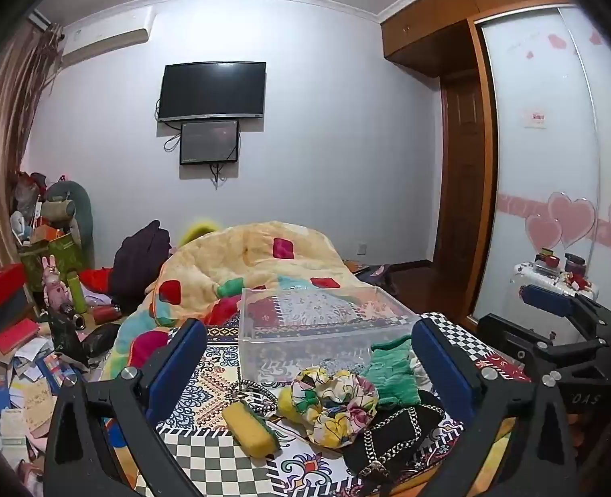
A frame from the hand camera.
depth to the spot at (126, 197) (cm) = 136.0
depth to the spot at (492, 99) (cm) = 88.8
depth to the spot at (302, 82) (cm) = 153.3
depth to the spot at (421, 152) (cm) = 202.7
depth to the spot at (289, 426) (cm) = 21.3
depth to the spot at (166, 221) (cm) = 151.2
